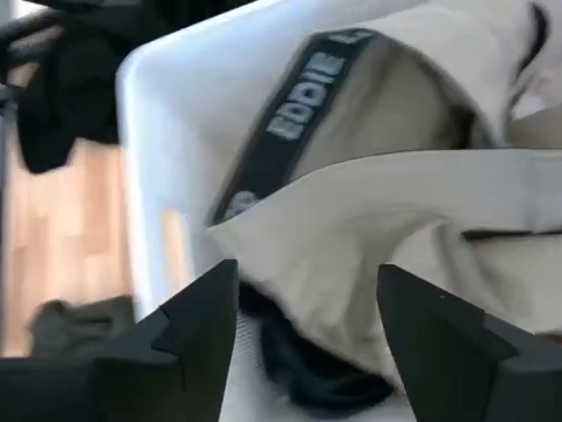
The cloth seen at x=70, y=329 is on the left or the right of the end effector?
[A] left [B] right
A
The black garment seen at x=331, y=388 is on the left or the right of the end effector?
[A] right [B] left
A
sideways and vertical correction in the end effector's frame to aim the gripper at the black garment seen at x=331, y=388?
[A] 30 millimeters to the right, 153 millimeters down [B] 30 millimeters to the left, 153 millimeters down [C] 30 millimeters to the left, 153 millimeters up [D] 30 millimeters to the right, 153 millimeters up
A
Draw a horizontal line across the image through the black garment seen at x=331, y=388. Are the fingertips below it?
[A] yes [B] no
B
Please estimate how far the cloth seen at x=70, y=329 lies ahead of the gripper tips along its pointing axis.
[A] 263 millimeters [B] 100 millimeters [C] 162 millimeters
A
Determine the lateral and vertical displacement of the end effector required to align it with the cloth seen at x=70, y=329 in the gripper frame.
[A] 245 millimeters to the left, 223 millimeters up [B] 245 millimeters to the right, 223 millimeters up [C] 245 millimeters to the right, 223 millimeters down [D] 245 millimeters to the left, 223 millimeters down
D
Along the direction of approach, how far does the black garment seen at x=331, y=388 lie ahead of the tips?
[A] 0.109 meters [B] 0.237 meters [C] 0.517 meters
A
